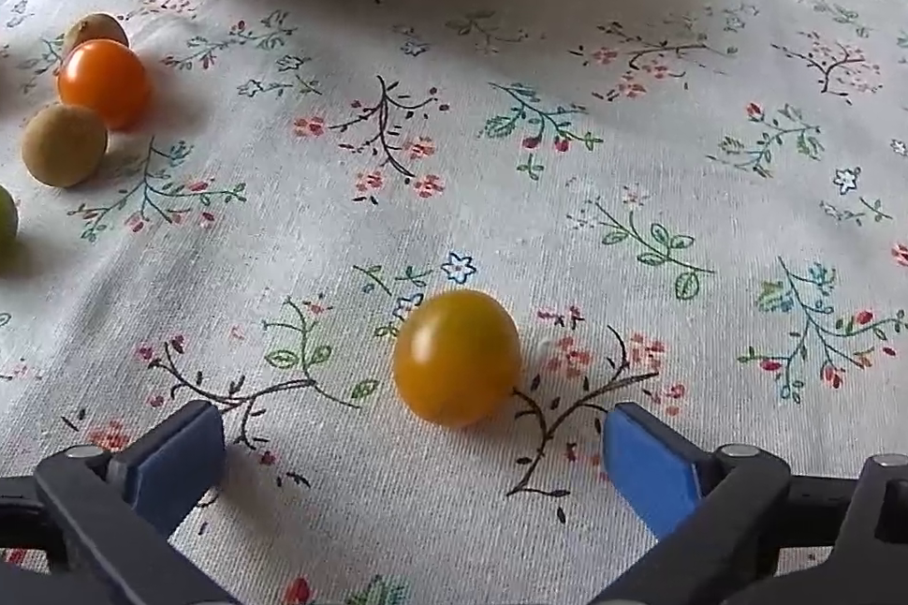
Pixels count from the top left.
Measured from the yellow-orange tomato seen at <459, 360>, is the orange fruit seen at <100, 76> up or down in the camera frame?
A) up
B) down
A) up
Given that the orange fruit seen at <100, 76> won't move, must the yellow-orange tomato seen at <459, 360> go left or right to reach it?
A) left
B) right
A) left
Is the yellow-orange tomato seen at <459, 360> too broad to fit between fingers with a 49 mm opening?
A) No
B) Yes
A) No
